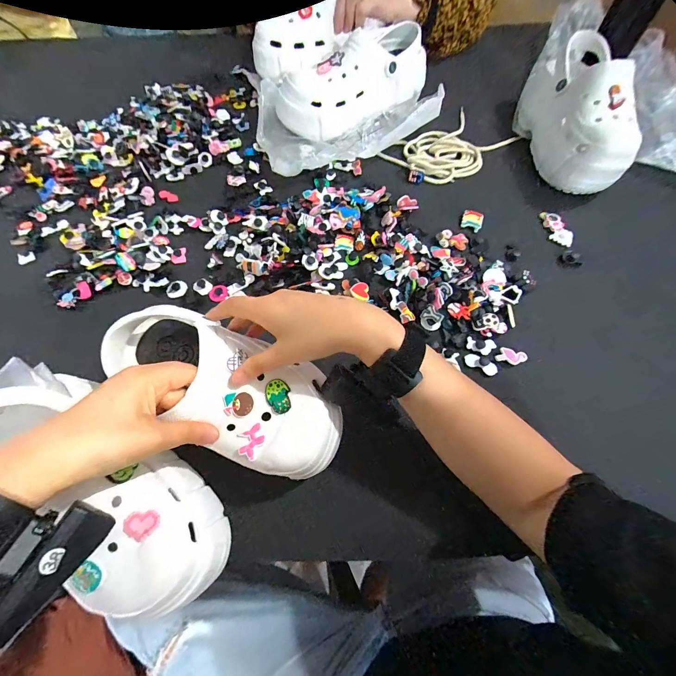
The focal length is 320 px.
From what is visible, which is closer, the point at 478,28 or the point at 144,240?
the point at 144,240

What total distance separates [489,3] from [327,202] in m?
0.573

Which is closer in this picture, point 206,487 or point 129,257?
point 206,487

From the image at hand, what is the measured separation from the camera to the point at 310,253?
433 millimetres

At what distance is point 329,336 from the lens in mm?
250

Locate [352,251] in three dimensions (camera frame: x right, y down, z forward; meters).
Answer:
(0.020, -0.123, 0.450)

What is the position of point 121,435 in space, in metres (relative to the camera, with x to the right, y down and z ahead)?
(-0.147, 0.066, 0.213)

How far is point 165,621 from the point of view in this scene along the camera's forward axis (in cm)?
43.4

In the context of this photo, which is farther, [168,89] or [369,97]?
[168,89]

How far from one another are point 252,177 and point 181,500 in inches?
18.57

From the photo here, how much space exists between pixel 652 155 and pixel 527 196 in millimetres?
230

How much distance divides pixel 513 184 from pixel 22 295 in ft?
2.419

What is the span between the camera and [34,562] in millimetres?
183

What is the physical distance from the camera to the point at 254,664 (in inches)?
15.83

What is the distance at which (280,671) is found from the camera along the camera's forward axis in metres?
0.396

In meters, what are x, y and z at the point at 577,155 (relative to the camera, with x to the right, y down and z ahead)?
(0.338, -0.258, 0.445)

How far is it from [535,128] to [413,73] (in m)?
0.221

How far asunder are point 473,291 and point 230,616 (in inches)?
21.62

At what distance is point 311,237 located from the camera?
42.9 cm

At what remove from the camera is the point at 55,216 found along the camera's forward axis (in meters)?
0.486

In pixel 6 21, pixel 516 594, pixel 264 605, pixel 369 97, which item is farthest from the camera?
pixel 6 21

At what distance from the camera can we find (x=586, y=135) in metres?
0.438

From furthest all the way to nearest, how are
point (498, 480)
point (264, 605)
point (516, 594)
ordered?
point (264, 605) > point (516, 594) > point (498, 480)
